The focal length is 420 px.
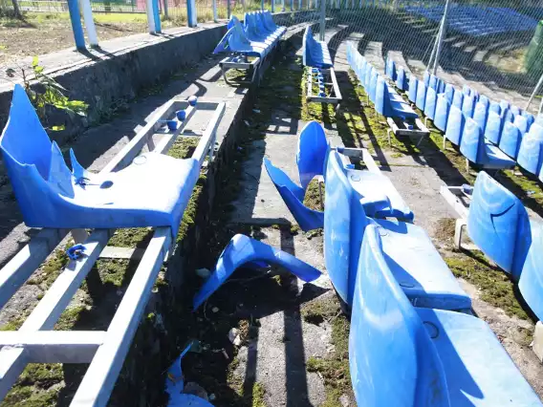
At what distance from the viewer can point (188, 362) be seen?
2481 mm

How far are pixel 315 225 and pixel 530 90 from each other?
42.7 ft

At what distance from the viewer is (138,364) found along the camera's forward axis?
2.02 m

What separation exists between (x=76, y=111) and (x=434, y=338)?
12.2ft

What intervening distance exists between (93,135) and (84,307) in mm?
2773

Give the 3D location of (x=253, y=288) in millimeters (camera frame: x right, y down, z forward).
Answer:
(-131, 629, 3095)

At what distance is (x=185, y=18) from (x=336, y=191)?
12.3m

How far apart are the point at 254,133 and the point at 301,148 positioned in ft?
7.90

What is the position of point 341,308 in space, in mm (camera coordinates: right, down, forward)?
(482, 718, 2837)

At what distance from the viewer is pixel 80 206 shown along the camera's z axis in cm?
211

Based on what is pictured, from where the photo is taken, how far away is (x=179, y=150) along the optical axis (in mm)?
4129

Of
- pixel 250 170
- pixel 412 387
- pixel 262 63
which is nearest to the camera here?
pixel 412 387

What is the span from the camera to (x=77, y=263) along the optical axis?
188 centimetres

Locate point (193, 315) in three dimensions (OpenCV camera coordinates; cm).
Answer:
(-53, 76, 283)

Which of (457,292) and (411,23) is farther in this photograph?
(411,23)

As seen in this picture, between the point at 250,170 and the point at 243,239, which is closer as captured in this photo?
the point at 243,239

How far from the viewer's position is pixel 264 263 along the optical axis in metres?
3.22

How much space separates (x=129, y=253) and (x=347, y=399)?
154 centimetres

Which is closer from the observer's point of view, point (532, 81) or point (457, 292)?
point (457, 292)

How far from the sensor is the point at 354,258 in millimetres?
2287

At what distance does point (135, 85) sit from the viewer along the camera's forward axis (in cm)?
618

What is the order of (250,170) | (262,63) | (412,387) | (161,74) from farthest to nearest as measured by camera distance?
(262,63), (161,74), (250,170), (412,387)

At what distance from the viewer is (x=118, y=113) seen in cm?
529
